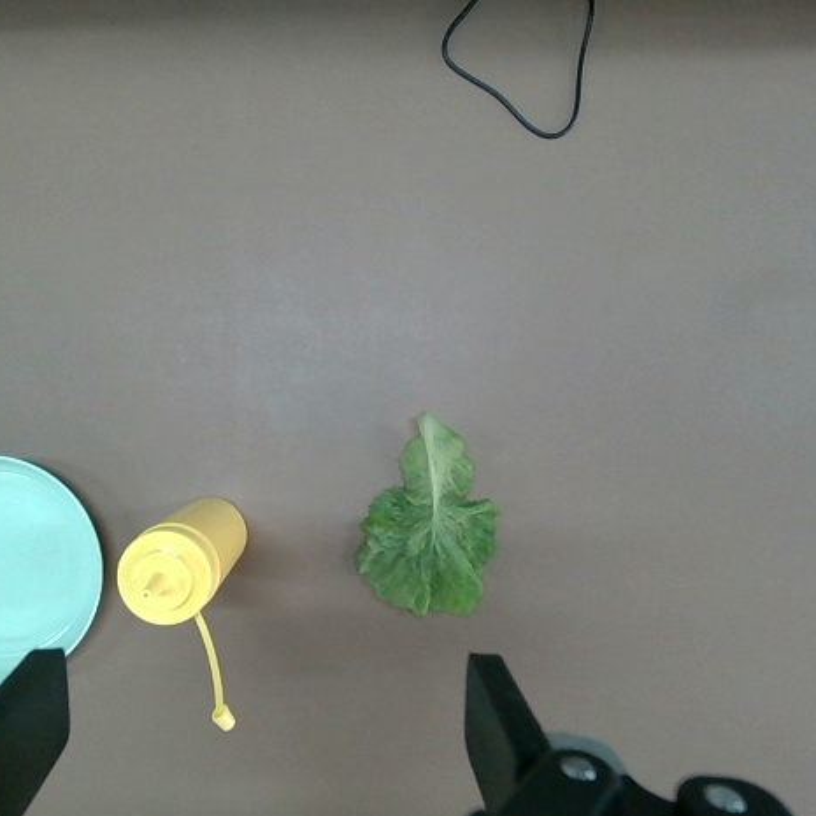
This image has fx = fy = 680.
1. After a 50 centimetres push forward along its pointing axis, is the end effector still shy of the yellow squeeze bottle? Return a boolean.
False
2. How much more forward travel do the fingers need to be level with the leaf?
40.4 centimetres.
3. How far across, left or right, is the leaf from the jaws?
Right by 10.6 centimetres.
